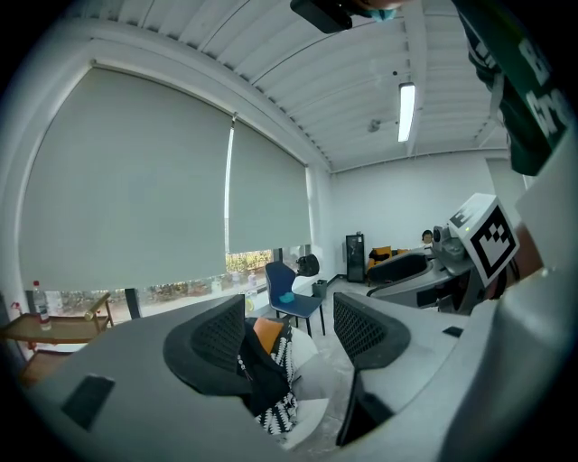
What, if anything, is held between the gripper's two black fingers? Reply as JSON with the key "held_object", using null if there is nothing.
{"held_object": null}

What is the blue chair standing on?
The floor.

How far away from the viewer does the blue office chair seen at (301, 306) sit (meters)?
1.2 m

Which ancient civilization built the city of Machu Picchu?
Machu Picchu was built by the Inca civilization.

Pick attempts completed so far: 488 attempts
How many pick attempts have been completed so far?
So far, 488 pick attempts have been completed.

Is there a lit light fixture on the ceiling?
Yes, a long light on the ceiling is lit.

